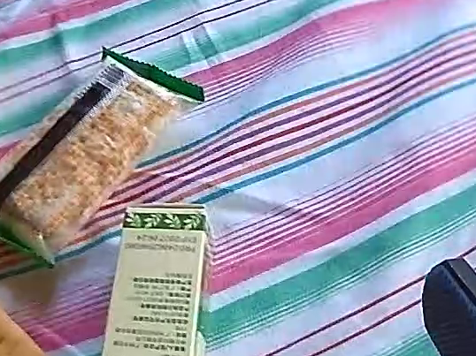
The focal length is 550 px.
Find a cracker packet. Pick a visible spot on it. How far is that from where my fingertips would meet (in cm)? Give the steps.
Where the fingertips would meet: pixel (200, 252), depth ~ 12.9 cm
Cracker packet: pixel (53, 179), depth ~ 22.7 cm
Ahead = object depth - fingertip depth = 22.7 - 12.9 = 9.8 cm
Right of the fingertips ~ -6.2 cm
Down from the fingertips ~ -0.3 cm
Straight-line distance = sqrt(ahead**2 + right**2 + down**2) = sqrt(9.8**2 + (-6.2)**2 + (-0.3)**2) = 11.6 cm
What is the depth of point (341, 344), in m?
0.183
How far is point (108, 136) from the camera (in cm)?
23.7
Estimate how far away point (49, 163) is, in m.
0.232
